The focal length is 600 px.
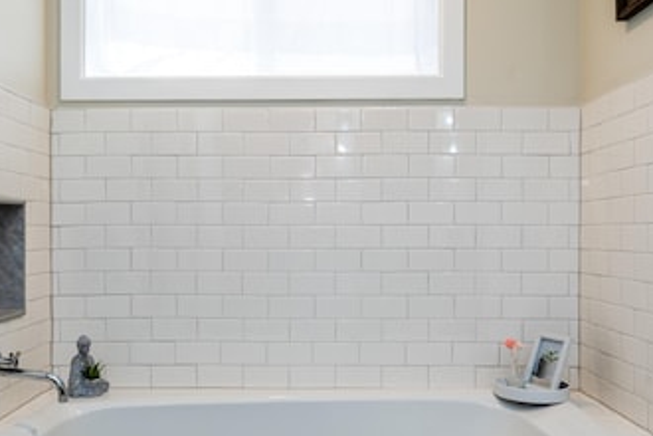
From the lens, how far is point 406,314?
2.14 m

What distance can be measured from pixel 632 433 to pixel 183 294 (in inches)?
57.0

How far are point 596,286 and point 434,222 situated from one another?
0.56m

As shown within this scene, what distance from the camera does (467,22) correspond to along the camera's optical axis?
2.17 metres

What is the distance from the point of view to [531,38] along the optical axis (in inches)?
86.1

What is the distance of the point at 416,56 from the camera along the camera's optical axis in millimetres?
2231

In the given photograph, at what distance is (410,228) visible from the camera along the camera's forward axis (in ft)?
7.03

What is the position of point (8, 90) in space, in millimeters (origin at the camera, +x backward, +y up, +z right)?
(-1798, 392, -980)

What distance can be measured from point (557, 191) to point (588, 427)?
0.82 m

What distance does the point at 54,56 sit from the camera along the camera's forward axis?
82.0 inches

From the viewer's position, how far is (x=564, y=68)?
2.19 meters

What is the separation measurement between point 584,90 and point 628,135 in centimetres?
36

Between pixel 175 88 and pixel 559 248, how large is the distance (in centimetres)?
146

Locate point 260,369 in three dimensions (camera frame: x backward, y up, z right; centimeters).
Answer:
(-211, -54, -24)

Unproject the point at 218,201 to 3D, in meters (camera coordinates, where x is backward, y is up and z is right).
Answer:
(-2.11, 0.06, -0.39)

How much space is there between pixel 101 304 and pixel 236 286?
0.48m

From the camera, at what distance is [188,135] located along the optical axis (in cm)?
210

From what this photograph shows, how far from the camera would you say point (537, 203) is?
217cm
